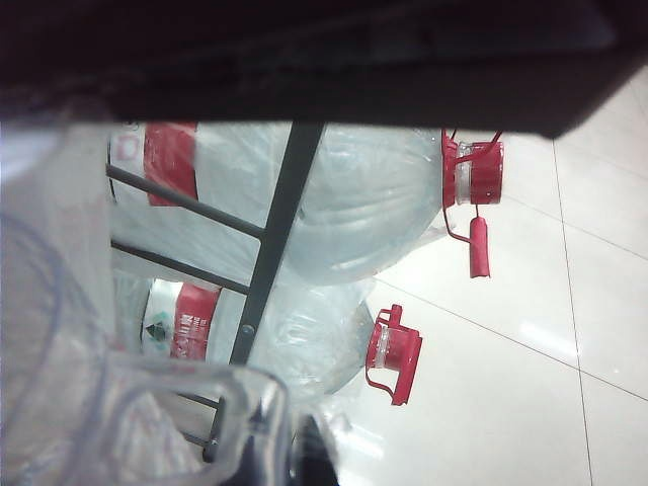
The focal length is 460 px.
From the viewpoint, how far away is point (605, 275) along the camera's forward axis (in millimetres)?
1397

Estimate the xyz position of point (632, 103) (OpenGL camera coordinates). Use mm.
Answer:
(1604, 753, -2469)

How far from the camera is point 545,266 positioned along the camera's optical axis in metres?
1.345

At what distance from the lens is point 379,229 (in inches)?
17.20

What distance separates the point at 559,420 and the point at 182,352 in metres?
0.822

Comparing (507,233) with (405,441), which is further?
(507,233)

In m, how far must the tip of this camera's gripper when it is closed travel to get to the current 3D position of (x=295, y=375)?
0.553

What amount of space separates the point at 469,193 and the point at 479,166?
27 millimetres

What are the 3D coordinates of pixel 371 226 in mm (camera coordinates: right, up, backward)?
(36, 17, -431)

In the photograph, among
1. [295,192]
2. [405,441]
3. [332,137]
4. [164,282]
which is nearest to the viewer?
[295,192]

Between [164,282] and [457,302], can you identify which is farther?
[457,302]

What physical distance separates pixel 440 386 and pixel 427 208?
0.647 meters

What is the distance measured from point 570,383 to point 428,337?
35.7 centimetres

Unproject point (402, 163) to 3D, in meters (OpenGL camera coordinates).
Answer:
(0.064, 0.074, -0.423)

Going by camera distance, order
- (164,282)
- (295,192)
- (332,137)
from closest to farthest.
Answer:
(295,192)
(332,137)
(164,282)

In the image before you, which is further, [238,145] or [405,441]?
[405,441]

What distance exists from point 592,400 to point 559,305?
10.56 inches

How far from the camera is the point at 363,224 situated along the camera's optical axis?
0.428 meters

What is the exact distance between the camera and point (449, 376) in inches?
39.56

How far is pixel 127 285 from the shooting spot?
0.656 metres

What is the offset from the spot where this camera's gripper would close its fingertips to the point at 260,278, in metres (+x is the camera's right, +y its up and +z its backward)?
(-0.055, 0.007, -0.316)

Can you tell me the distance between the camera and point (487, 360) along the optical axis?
106.0 centimetres

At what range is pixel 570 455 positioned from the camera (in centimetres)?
95.9

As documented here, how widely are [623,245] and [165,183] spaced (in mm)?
1567

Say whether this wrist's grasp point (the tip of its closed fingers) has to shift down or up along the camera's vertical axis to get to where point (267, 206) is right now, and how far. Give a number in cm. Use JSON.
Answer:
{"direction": "up", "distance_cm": 7.2}

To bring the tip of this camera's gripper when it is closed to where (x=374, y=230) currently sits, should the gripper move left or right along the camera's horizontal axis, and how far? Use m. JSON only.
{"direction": "right", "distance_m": 0.049}

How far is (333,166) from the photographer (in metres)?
0.405
